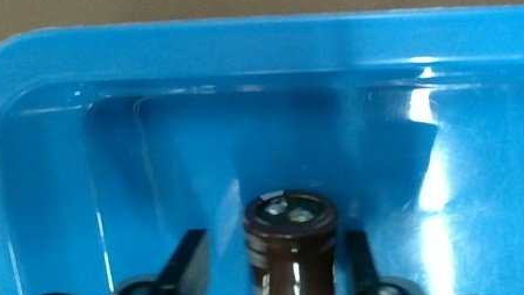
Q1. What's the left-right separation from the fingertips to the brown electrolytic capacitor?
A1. 0.007 m to the right

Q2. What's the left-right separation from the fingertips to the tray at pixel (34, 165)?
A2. 0.070 m to the left

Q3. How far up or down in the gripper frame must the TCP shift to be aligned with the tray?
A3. 0.045 m up

